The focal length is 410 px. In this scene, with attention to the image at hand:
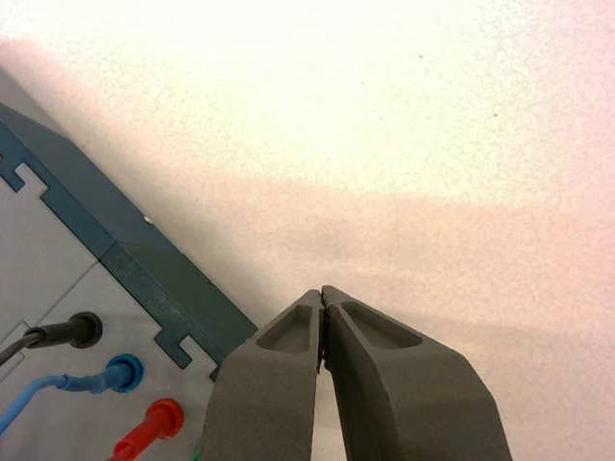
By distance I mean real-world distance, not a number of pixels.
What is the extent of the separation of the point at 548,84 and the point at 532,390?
174 mm

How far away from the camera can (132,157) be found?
25.2 cm

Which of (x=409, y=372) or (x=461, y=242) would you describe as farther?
(x=461, y=242)

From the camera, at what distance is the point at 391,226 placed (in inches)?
9.36

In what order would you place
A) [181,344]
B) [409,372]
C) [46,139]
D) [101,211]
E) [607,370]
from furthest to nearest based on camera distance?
[607,370] > [46,139] > [101,211] > [181,344] > [409,372]

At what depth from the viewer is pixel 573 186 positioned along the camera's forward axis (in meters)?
0.234

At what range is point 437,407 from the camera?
2.80 inches

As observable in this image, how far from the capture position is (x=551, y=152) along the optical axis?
0.777 ft

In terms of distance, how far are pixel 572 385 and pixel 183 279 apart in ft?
0.696

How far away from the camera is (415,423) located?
0.230 ft

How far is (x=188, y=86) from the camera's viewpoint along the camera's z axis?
0.254m

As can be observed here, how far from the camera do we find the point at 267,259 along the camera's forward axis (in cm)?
24.0

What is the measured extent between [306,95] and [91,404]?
195 mm

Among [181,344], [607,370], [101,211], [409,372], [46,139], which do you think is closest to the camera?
[409,372]

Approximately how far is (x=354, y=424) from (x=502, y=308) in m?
0.158

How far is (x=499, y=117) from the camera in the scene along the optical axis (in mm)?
241

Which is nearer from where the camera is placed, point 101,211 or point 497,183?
point 101,211

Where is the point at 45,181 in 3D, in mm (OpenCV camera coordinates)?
(-105, -20, 160)

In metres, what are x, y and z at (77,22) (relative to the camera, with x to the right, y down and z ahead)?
(-0.152, -0.138, 0.264)

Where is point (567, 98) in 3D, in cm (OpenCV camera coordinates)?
(15.0, -7.7, 23.9)

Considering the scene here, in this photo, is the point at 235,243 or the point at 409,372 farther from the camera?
the point at 235,243

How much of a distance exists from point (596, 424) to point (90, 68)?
36.3 cm

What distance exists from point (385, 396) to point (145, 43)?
0.267 metres
